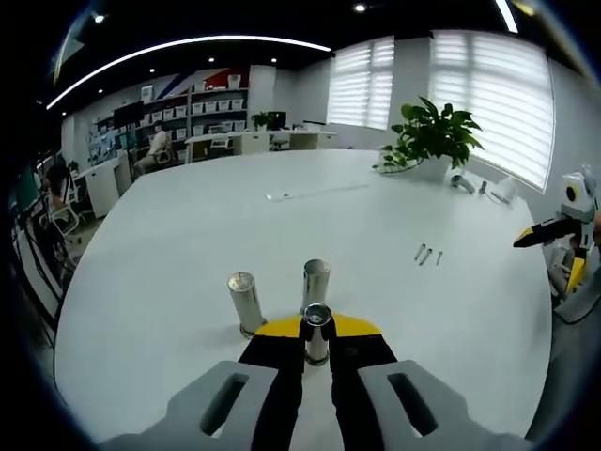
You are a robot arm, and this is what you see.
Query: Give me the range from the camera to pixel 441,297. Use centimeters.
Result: That's 20.0cm.
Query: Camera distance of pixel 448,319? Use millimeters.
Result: 169mm or so.
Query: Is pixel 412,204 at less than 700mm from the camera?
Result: yep
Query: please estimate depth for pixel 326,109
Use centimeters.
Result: Approximately 380.2cm.
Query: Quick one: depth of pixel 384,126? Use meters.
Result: That's 2.724m.
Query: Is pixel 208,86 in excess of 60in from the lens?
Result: yep
